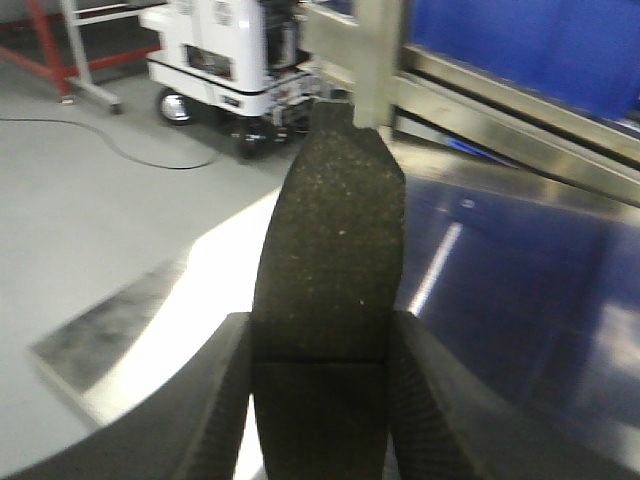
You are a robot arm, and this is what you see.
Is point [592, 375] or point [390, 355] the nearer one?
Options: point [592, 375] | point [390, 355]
point [390, 355]
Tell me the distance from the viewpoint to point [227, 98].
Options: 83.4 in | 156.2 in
83.4 in
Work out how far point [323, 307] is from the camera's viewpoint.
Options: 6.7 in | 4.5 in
4.5 in
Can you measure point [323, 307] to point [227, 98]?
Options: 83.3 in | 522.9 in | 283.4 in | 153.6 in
83.3 in
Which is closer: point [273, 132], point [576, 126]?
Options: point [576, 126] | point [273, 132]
point [576, 126]
